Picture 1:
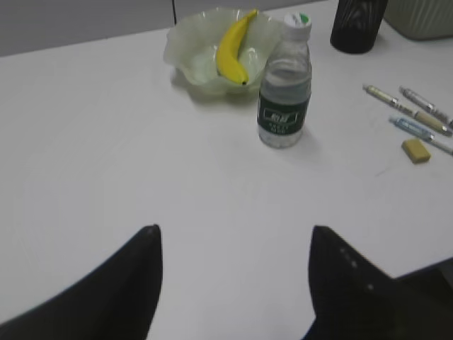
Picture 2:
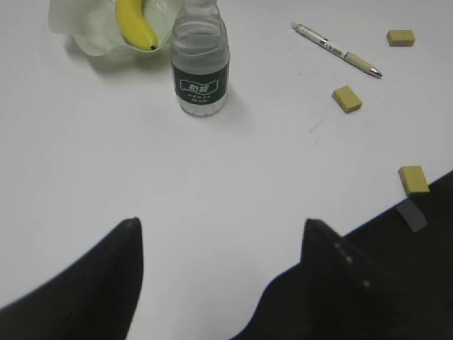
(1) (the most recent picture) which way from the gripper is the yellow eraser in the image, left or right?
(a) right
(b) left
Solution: a
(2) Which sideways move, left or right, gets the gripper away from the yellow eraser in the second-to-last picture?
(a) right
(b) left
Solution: b
